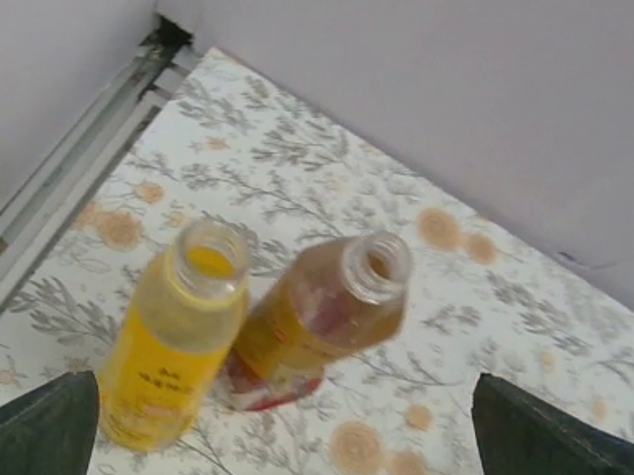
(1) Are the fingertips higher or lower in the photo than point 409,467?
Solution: higher
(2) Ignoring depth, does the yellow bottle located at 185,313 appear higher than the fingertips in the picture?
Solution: yes
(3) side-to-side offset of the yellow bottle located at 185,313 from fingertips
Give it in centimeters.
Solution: 3.7 cm to the left
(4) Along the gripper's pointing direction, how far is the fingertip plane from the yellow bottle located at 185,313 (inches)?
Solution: roughly 2.5 in
